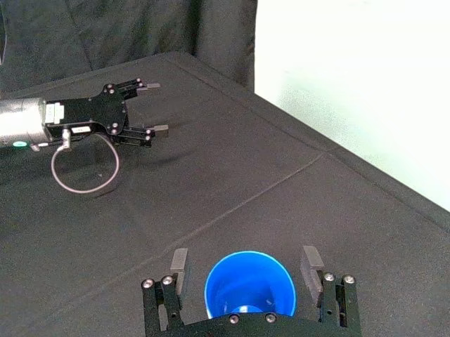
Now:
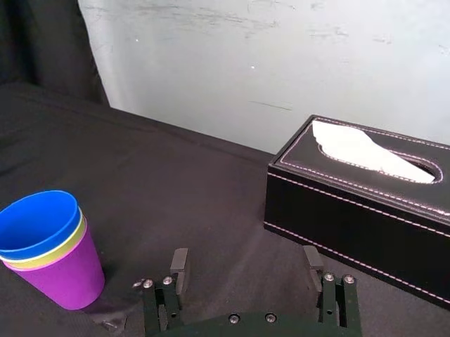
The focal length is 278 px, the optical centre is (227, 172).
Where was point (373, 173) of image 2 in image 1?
out of view
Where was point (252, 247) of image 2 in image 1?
out of view
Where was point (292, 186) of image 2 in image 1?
out of view
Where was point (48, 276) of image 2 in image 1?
out of view
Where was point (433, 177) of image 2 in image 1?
out of view
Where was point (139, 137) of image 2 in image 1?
[302, 153]
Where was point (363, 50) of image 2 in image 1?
out of view
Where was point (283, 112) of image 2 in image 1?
out of view
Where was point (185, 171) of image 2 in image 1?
[357, 218]
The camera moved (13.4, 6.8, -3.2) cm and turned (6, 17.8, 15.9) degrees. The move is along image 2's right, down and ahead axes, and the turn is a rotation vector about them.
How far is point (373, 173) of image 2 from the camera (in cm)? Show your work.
Same point in image 1: out of view, so can't triangulate
Estimated depth ≈ 25.6 cm
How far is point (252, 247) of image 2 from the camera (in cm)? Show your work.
Same point in image 1: out of view, so can't triangulate
Estimated depth ≈ 31.0 cm
